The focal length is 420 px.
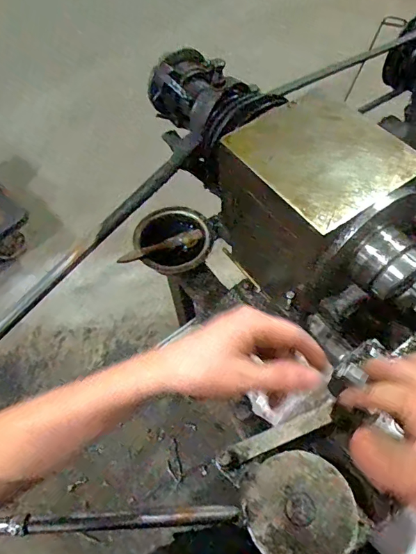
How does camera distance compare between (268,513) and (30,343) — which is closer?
(268,513)

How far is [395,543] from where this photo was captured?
509mm

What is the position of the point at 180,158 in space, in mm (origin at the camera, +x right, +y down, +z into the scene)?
(-38, -166, 586)

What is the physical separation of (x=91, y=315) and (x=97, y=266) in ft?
0.62

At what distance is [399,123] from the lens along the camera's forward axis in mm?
698

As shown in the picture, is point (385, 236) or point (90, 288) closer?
point (385, 236)

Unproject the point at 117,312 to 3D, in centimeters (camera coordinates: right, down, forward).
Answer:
(-34.5, 13.4, 159.8)

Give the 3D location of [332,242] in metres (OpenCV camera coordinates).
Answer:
(0.122, -0.034, 0.415)

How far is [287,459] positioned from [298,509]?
4.3 cm

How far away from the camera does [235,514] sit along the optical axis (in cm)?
40.3

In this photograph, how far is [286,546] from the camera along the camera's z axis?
1.243 ft

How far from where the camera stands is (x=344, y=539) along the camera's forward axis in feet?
1.24

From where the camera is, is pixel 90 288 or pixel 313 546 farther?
pixel 90 288

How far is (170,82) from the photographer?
60.8 centimetres

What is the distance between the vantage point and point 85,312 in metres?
1.60

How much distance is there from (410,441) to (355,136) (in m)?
0.33

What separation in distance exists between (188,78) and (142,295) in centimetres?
107.2

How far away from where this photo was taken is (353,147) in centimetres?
44.5

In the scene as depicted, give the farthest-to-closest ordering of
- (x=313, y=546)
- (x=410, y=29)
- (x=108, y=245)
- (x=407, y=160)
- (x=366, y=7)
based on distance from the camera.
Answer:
(x=108, y=245) > (x=366, y=7) > (x=410, y=29) > (x=407, y=160) > (x=313, y=546)

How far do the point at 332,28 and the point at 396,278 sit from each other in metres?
0.76

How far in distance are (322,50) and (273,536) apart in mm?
981

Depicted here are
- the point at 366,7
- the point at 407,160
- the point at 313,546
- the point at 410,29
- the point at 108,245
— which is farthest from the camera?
the point at 108,245

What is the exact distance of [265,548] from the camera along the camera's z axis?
1.245 feet
